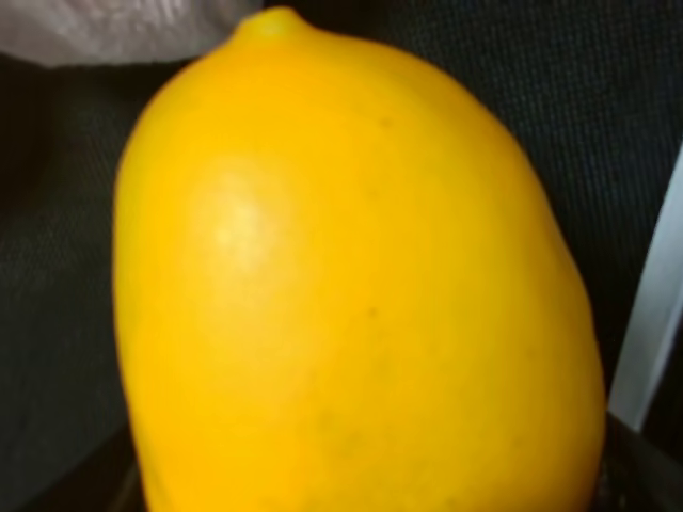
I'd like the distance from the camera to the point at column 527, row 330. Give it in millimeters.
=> 77 millimeters
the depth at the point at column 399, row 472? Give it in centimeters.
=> 7.4 centimeters
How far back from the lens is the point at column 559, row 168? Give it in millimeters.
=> 159 millimeters
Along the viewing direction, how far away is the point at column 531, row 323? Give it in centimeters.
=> 7.8 centimeters
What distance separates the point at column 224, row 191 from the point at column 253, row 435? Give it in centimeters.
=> 2.7 centimeters
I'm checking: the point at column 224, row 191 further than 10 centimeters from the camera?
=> no
